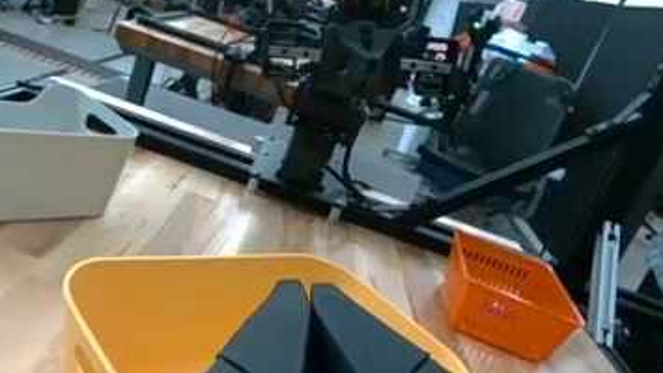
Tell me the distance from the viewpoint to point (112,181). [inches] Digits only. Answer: 20.3
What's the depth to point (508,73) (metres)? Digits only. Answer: 3.417
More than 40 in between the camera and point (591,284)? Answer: no
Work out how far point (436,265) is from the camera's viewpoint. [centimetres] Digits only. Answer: 74.1
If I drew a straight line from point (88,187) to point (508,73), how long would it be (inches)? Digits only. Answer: 125.8
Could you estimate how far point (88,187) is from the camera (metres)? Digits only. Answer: 0.499
